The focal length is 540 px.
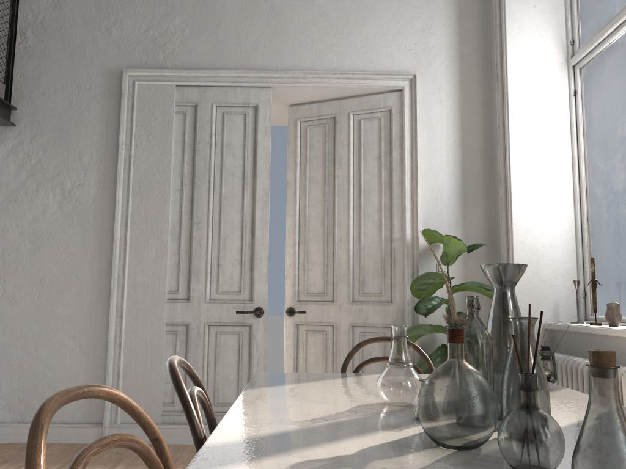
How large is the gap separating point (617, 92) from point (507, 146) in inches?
31.0

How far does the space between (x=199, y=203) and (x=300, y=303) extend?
3.87 feet

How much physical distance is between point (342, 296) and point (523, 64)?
2268 mm

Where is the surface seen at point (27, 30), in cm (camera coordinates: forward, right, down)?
(446, -235, -172)

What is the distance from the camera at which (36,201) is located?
4291 mm

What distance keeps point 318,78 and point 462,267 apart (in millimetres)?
1911

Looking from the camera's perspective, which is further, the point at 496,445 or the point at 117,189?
the point at 117,189

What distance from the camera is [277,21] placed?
4491mm

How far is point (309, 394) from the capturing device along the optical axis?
5.50ft

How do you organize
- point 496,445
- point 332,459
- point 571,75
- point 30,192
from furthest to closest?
point 30,192, point 571,75, point 496,445, point 332,459

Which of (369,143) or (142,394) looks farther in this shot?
(369,143)

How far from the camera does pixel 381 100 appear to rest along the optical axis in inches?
177

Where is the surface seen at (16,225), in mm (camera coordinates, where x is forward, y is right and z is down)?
(4266, -2331, -111)

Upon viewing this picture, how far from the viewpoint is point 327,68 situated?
4447 mm

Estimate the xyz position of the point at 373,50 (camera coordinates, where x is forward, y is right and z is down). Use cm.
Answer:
(447, 50, -156)

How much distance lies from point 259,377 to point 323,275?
99.3 inches

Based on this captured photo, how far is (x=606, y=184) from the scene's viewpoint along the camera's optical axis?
3.62 metres

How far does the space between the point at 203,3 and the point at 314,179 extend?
5.63 feet

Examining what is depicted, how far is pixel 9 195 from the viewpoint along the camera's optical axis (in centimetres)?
429

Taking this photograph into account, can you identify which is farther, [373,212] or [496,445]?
[373,212]

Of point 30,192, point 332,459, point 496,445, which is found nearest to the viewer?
point 332,459

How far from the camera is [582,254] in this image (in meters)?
3.88

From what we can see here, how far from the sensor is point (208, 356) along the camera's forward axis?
420cm
